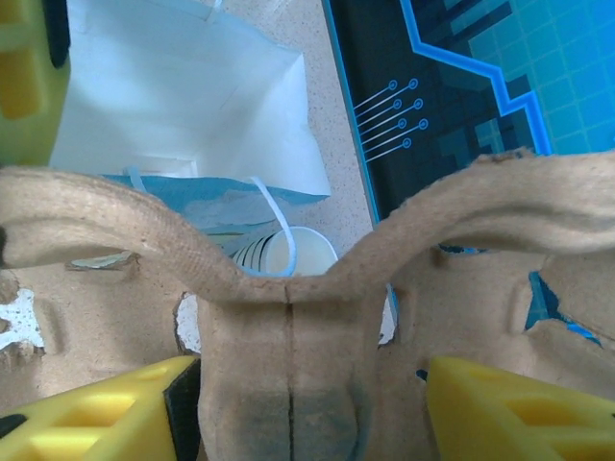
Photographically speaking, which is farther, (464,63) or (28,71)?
(464,63)

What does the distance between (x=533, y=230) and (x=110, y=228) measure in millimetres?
73

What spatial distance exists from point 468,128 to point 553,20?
16.6 cm

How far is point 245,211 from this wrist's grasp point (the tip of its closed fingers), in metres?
0.18

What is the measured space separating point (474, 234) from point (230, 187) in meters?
0.17

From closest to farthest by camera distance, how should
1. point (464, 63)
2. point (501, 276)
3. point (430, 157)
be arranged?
point (501, 276), point (464, 63), point (430, 157)

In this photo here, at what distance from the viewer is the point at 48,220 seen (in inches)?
2.44

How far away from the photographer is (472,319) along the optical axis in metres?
0.09

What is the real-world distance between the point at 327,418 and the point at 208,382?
0.076 ft

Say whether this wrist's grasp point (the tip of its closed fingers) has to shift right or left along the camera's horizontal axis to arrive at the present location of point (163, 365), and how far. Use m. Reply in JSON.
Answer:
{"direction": "left", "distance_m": 0.034}

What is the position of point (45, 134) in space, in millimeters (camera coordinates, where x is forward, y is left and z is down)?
(76, 54, -20)

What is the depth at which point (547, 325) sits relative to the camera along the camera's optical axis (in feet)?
0.31

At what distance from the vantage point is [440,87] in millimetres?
612

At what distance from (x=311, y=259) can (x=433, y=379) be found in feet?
0.95

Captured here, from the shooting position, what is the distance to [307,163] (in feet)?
0.86

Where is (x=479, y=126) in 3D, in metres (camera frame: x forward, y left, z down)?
(0.571, -0.261, -0.165)

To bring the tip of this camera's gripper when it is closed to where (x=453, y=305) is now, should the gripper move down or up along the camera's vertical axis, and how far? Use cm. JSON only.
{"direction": "up", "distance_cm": 1.8}

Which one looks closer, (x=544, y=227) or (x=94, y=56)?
(x=544, y=227)

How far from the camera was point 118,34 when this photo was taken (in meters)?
0.23

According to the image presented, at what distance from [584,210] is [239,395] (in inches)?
2.66

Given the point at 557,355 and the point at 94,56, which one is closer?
the point at 557,355

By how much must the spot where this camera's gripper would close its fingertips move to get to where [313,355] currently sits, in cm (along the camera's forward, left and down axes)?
(-2.6, 0.1, -1.3)

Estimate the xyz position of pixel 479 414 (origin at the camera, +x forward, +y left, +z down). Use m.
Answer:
(0.065, -0.030, 0.031)

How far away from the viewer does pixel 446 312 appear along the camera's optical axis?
0.294 feet

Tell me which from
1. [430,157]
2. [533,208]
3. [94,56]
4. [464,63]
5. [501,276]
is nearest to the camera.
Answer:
[533,208]

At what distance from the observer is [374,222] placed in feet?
2.33

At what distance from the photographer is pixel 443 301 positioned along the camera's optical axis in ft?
0.29
